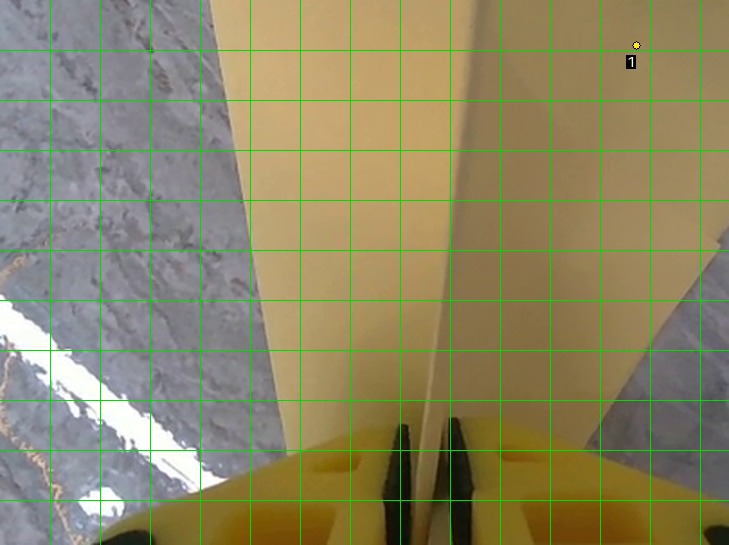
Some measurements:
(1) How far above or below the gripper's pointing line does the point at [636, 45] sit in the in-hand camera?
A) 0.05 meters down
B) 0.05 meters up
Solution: B)
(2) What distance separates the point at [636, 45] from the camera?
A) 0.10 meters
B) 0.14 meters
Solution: A)
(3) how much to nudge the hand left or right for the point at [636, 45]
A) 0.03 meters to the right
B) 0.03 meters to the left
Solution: A)
